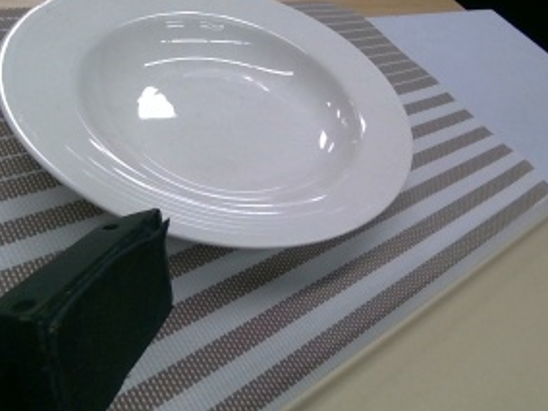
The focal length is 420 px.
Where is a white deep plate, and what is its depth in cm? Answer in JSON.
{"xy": [201, 103], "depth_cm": 25.4}
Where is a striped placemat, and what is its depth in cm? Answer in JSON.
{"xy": [354, 276], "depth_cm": 22.1}
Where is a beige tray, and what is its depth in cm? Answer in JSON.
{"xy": [498, 363], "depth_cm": 21.3}
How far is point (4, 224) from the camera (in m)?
0.177
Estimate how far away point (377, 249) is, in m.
0.237
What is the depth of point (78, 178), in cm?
16.2
